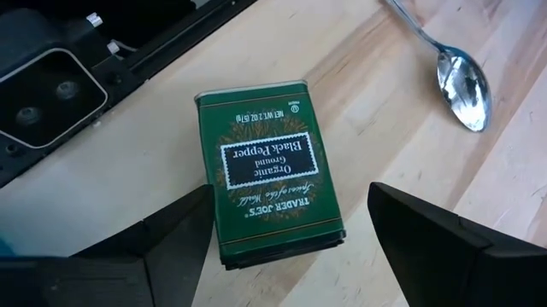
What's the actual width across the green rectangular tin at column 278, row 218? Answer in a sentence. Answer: To grasp the green rectangular tin at column 278, row 218, the gripper must open about 56 millimeters.
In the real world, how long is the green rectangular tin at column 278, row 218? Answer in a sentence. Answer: The longest measurement of the green rectangular tin at column 278, row 218 is around 82 millimeters.
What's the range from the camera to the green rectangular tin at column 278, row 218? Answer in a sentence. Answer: The green rectangular tin at column 278, row 218 is at a depth of 123 millimeters.
